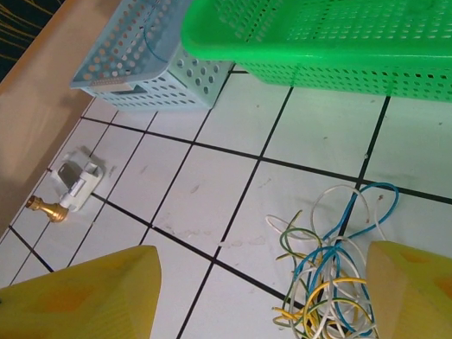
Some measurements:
> tool tip to the bright green perforated plastic basket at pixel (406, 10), distance please
(A) 30 centimeters
(B) 120 centimeters
(C) 60 centimeters
(A) 30 centimeters
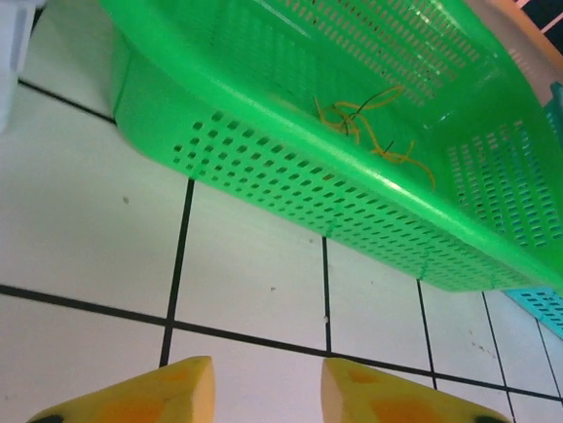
> tool tip to the light blue basket at pixel (543, 302), distance please
(A) 57 centimeters
(B) 38 centimeters
(B) 38 centimeters
